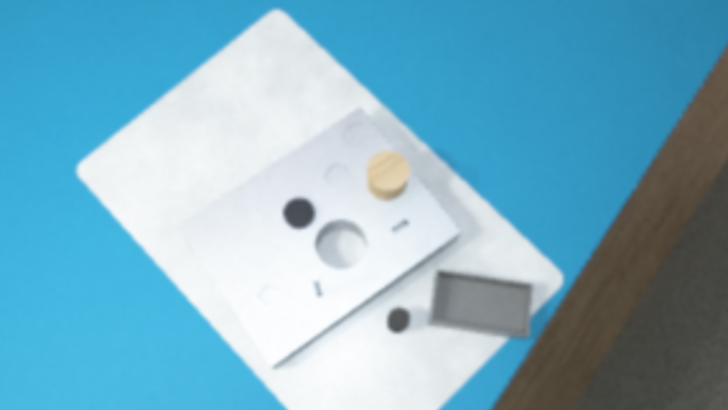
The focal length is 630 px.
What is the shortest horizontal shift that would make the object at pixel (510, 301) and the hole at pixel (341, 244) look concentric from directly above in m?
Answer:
0.143
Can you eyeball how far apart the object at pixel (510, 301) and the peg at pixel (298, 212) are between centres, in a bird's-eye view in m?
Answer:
0.192
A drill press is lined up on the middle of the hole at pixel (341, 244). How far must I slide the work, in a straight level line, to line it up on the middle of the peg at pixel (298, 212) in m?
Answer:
0.050
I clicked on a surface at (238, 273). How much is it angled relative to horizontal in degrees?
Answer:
0
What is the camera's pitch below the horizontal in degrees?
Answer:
69
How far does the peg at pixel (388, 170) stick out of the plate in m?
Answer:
0.027
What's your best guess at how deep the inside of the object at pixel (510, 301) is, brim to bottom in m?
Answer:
0.020
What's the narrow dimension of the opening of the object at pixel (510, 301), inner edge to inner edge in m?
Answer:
0.048
